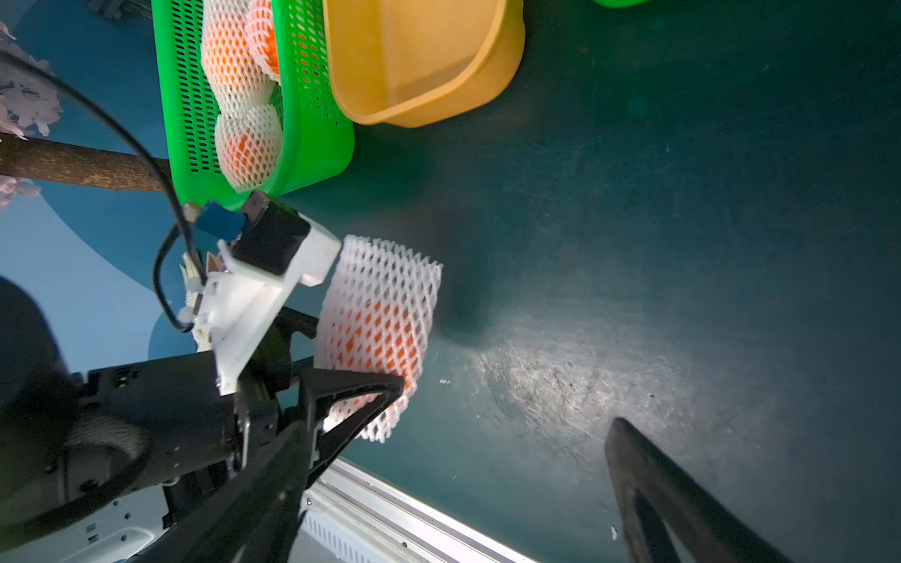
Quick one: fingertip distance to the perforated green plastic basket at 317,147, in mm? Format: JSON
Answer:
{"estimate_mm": 285}
